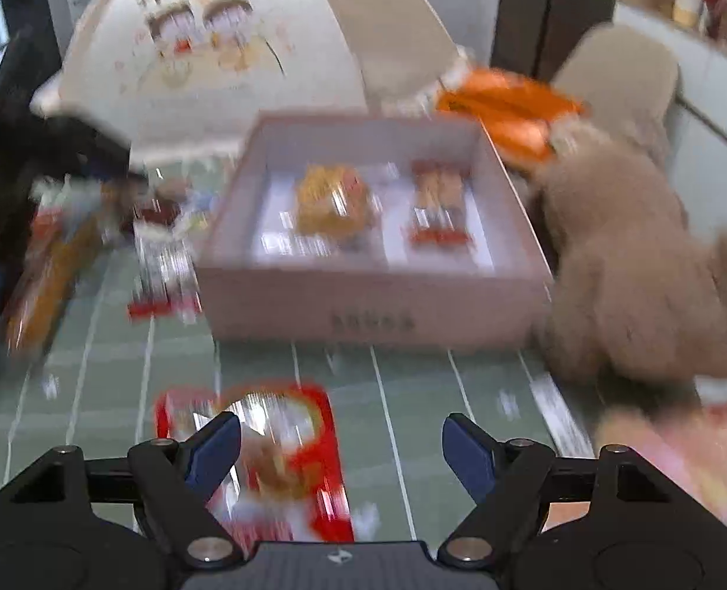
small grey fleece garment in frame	no
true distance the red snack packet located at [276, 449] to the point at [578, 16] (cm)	166
